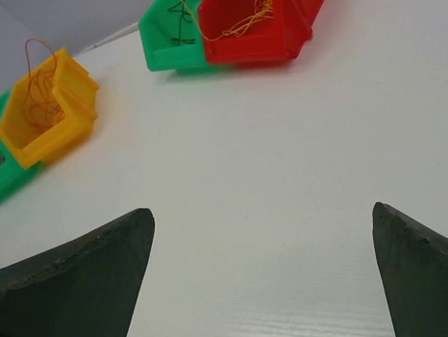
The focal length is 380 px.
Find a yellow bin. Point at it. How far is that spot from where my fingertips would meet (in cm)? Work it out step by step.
Where the fingertips would meet: pixel (261, 215), depth ~ 14.9 cm
Yellow bin: pixel (49, 115), depth ~ 65.8 cm
Ahead = object depth - fingertip depth = 65.8 - 14.9 = 50.9 cm
Right of the fingertips ~ -38.8 cm
Down from the fingertips ~ -10.9 cm
Straight-line distance = sqrt(ahead**2 + right**2 + down**2) = sqrt(50.9**2 + (-38.8)**2 + (-10.9)**2) = 64.9 cm
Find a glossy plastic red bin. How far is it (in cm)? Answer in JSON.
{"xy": [276, 38], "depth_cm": 40.2}
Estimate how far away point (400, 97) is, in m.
0.33
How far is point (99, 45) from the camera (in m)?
0.84
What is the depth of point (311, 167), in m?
0.34
